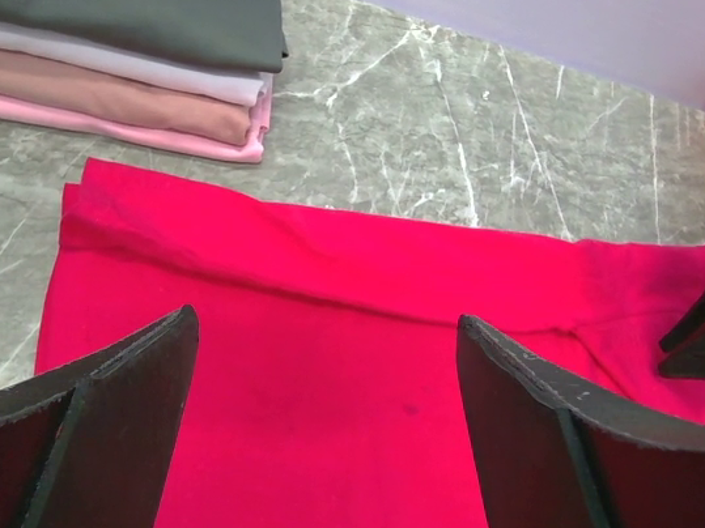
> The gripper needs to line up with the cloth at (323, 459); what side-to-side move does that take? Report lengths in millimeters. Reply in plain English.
In the left-right direction, the cloth at (323, 459) is displaced from the claw by 10 mm left.
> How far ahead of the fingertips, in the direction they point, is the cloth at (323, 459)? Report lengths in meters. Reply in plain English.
Ignoring sideways offset, the cloth at (323, 459) is ahead of the fingertips along the tool axis by 0.040 m.
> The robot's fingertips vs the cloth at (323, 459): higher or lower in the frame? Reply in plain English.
The robot's fingertips are higher in the frame.
